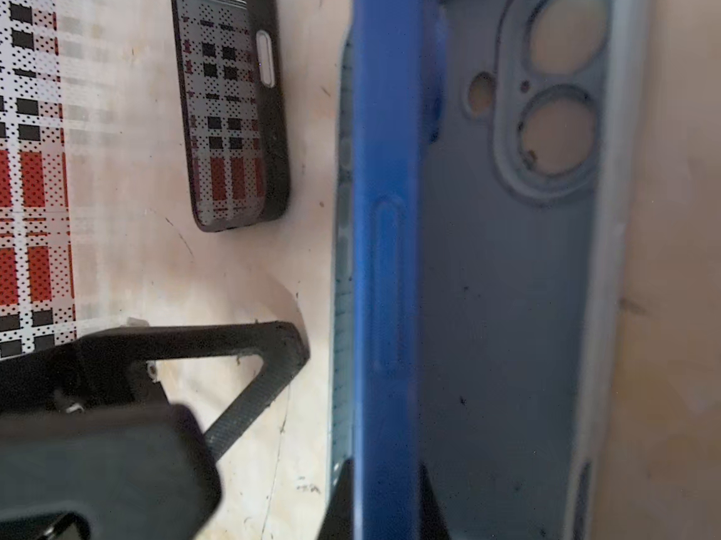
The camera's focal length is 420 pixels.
Which one is closer to the lens, pixel (x=624, y=93) or pixel (x=295, y=165), in this image?
1) pixel (x=624, y=93)
2) pixel (x=295, y=165)

1

Pixel (x=274, y=206) and pixel (x=525, y=302): which of them is farther from the lens?
1) pixel (x=274, y=206)
2) pixel (x=525, y=302)

1

Depth reading at pixel (x=108, y=286)?
1) 27.2 centimetres
2) 39.2 centimetres

2

distance camera pixel (x=134, y=82)
1) 17.5 centimetres
2) 10.6 centimetres
3) 28.9 centimetres

3

How far does pixel (x=525, y=302) sit from pixel (x=624, y=93)?
1) 6.0 centimetres
2) 4.1 centimetres
3) 1.9 centimetres
4) 2.8 centimetres

2

What's the distance from my viewpoint to pixel (x=673, y=280)?
1) 3.8 centimetres
2) 6.8 centimetres

2

If I drew a straight line from pixel (x=673, y=280) to pixel (x=108, y=286), how long would it be?
1) 26.4 centimetres
2) 42.8 centimetres
3) 69.5 centimetres

2

What's the distance between pixel (x=134, y=82) and pixel (x=274, y=206)?
1) 67.2 centimetres
2) 11.8 centimetres
3) 37.6 centimetres
4) 21.1 centimetres

4

